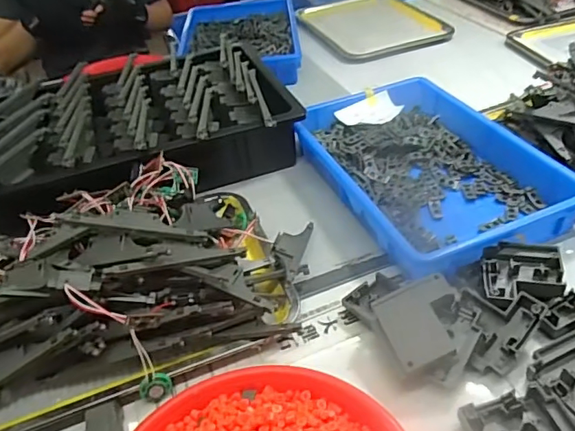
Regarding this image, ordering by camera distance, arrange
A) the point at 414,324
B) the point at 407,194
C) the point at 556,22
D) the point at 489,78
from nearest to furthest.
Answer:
the point at 414,324
the point at 407,194
the point at 489,78
the point at 556,22

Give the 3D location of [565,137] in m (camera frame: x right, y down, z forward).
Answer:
(0.359, -0.101, 0.628)

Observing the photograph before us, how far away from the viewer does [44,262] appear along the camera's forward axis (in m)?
0.486

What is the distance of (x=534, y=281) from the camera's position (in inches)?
19.87

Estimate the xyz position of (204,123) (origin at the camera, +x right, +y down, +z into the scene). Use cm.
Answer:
(-10.8, -12.0, 65.7)

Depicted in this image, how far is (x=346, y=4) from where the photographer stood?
4.054ft

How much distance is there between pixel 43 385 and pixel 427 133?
1.899ft

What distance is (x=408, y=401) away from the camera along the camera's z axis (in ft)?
1.465

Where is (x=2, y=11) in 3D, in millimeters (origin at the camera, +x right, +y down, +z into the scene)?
(-714, -512, 1281)

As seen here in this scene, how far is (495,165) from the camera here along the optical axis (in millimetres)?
682

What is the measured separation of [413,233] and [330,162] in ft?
0.471

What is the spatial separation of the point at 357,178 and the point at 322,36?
59.9 cm

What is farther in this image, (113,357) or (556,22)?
(556,22)

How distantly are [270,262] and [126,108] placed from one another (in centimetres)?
32.3

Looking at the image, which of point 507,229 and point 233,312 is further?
point 507,229

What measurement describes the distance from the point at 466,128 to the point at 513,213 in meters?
0.168

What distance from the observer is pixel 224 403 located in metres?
0.440

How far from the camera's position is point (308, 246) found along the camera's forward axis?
2.052 ft

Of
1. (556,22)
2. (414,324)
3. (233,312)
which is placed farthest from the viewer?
(556,22)

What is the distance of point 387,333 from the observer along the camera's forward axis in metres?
0.455

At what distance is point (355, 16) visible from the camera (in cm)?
120.8

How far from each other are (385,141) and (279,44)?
16.80 inches

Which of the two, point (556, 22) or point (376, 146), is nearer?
point (376, 146)
